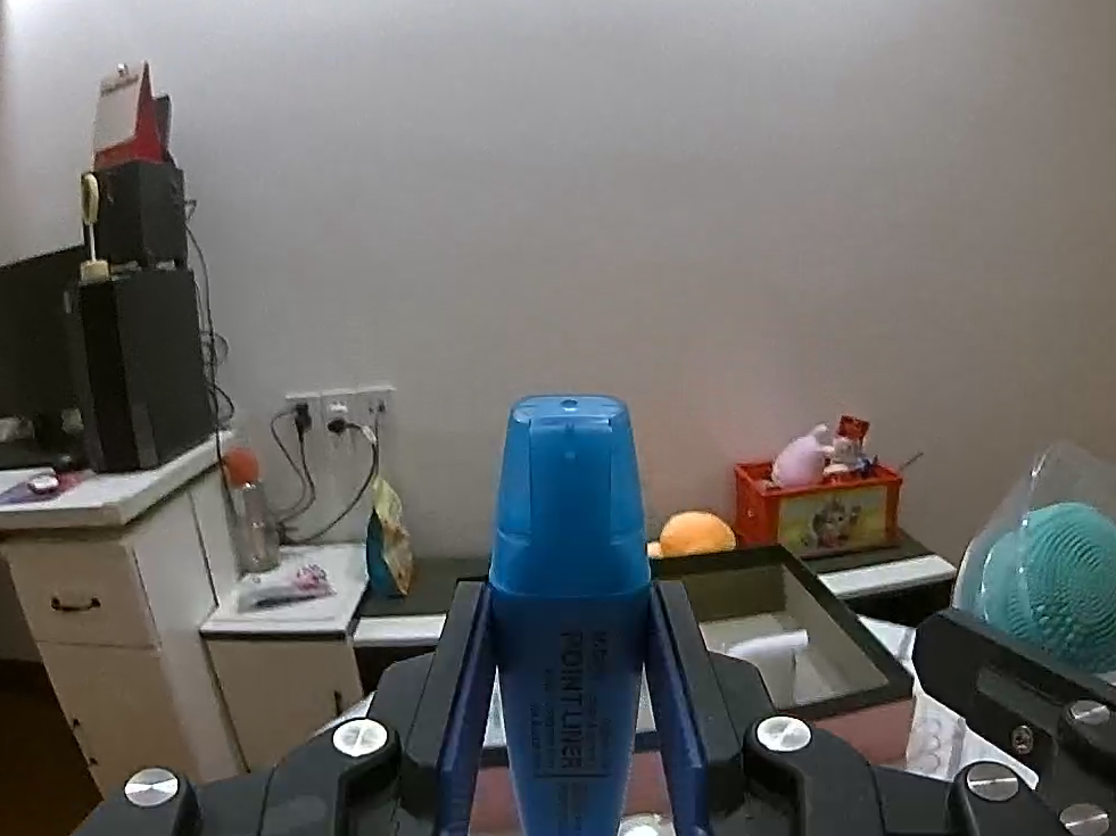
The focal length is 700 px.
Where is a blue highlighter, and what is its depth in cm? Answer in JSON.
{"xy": [569, 553], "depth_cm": 10.1}
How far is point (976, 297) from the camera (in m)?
1.50
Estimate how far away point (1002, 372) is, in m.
1.54
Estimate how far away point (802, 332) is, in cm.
148.5
